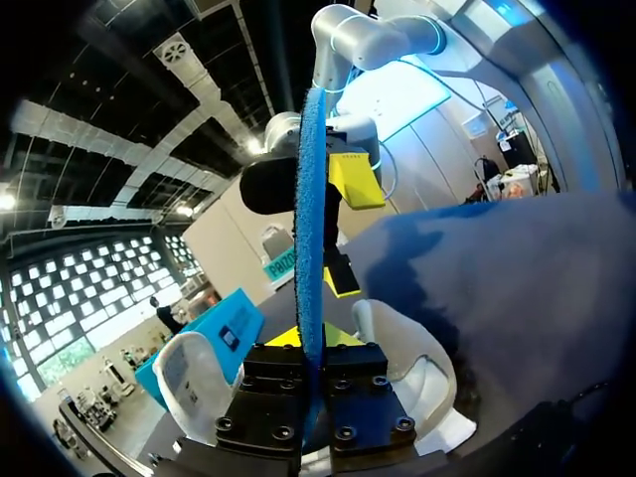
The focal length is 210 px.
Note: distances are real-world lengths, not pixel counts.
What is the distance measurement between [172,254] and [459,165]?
869.9cm

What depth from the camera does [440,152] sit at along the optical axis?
2026 millimetres

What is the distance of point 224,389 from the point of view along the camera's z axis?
124mm

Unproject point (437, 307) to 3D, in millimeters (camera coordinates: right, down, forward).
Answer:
(150, 79, 219)

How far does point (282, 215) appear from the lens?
231.0cm

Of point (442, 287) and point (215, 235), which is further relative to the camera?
point (215, 235)

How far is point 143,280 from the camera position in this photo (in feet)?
18.39

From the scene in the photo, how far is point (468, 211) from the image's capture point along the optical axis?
37.6 cm

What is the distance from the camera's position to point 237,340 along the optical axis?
439mm

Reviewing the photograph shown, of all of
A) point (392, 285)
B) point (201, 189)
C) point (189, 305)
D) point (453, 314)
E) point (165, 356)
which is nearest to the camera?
point (165, 356)

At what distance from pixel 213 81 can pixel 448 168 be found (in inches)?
200.04

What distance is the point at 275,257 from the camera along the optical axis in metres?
1.83

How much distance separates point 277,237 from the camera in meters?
1.85

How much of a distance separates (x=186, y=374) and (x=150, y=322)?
803.6 centimetres

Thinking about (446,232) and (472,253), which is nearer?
(472,253)

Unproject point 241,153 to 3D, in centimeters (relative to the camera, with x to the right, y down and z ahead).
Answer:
(-254.4, -308.9, 643.1)

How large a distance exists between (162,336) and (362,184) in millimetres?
8211

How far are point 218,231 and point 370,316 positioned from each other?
8.736ft

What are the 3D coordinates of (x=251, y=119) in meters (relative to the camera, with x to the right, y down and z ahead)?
(-2.003, -3.861, 5.522)

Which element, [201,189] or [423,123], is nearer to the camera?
[423,123]

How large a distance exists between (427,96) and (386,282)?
1867 millimetres

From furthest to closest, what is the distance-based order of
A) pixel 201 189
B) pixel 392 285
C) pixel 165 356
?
1. pixel 201 189
2. pixel 392 285
3. pixel 165 356

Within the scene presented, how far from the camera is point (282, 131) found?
0.26 metres
